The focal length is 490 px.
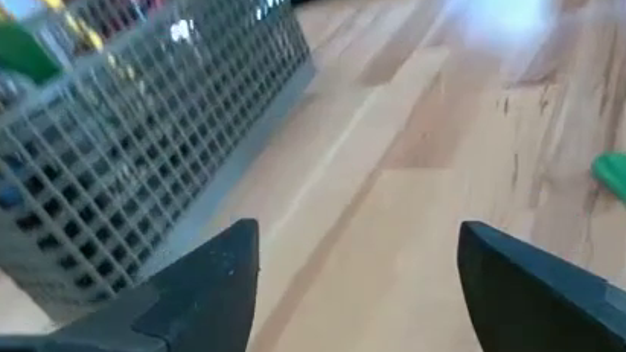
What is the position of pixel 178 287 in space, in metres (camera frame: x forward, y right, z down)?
(0.073, -0.020, 0.016)

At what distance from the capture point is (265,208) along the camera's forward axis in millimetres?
321

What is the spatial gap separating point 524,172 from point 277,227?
14.1 cm

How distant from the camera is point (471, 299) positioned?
0.10 metres

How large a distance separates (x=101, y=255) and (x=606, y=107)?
0.983 feet

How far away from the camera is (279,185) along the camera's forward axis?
0.34 meters

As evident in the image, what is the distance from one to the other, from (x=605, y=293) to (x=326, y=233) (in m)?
0.21

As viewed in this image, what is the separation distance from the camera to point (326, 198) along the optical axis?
0.30 m

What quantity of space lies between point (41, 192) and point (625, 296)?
27.4 cm

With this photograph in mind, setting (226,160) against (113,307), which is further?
(226,160)

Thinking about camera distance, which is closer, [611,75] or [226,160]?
[611,75]

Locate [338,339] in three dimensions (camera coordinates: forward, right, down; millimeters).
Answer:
(214, 11, 70)

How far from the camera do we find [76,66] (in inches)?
10.58

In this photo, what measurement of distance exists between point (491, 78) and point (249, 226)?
0.932ft

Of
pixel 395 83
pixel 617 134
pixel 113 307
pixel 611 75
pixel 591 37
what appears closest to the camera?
pixel 113 307

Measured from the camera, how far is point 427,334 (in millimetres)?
198

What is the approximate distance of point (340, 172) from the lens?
12.61 inches

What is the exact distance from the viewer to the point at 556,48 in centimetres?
34.0

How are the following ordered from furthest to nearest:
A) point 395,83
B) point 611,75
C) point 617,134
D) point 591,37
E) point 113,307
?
point 395,83 > point 591,37 > point 611,75 > point 617,134 > point 113,307

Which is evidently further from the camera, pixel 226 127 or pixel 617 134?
pixel 226 127

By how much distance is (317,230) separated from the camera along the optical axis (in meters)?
0.28

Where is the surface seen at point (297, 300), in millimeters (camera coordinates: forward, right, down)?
(242, -8, 61)

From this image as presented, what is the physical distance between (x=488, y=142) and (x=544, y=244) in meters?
0.09
